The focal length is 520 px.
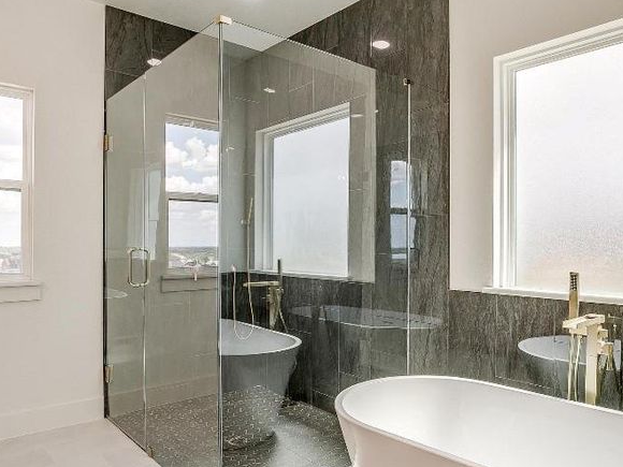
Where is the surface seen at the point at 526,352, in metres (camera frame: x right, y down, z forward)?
(1.01, 0.56, 2.30)

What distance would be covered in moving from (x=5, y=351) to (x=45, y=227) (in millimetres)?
775

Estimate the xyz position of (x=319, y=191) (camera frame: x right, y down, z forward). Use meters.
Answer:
(0.05, -0.20, 2.52)

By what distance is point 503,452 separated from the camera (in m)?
2.00

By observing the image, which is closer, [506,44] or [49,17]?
[506,44]

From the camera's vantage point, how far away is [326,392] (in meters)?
2.55

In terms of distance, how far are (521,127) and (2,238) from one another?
9.98 feet

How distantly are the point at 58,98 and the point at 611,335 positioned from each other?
11.2 ft

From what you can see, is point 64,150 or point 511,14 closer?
point 511,14

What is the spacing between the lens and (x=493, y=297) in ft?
8.09

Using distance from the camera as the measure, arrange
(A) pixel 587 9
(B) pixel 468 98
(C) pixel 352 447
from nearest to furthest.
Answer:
(C) pixel 352 447 < (A) pixel 587 9 < (B) pixel 468 98

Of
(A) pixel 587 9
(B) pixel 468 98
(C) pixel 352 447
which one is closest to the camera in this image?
(C) pixel 352 447

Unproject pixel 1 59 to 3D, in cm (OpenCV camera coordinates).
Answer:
(-178, -100, 330)

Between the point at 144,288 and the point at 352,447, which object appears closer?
the point at 352,447

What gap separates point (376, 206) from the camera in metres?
2.68

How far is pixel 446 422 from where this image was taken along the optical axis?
221 cm

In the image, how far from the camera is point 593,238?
2.20 m

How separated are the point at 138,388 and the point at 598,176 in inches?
109

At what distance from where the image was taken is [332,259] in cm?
255

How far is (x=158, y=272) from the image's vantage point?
287 centimetres

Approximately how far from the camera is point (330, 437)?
2.62 metres

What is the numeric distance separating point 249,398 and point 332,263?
74 cm

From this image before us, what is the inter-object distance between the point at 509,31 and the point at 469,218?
3.04 ft
